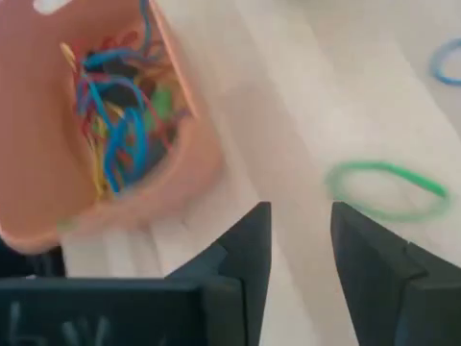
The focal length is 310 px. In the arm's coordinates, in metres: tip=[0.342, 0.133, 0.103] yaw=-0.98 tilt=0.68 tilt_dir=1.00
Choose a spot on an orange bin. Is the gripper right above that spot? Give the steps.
Orange bin: pixel (46, 205)
Spot straight below the gripper: (336, 238)
Error right in the image ≈ -0.200 m
Error up in the image ≈ 0.022 m
Image right, in the arm's axes = (cos(yaw), sin(yaw)) = (cos(-0.98), sin(-0.98)) = (0.557, -0.830)
Image up, in the arm's axes = (-sin(yaw), cos(yaw)) = (0.830, 0.557)
Move = error right × image right + error up × image up = -0.200 × (0.557, -0.830) + 0.022 × (0.830, 0.557) = (-0.093, 0.178) m
Goal = tip + move = (0.342, 0.133) + (-0.093, 0.178) = (0.249, 0.311) m
Distance to move = √((-0.093)² + 0.178²) = 0.201 m
Lined up (within 0.02 m)? 0.201 ≥ 0.02, so no
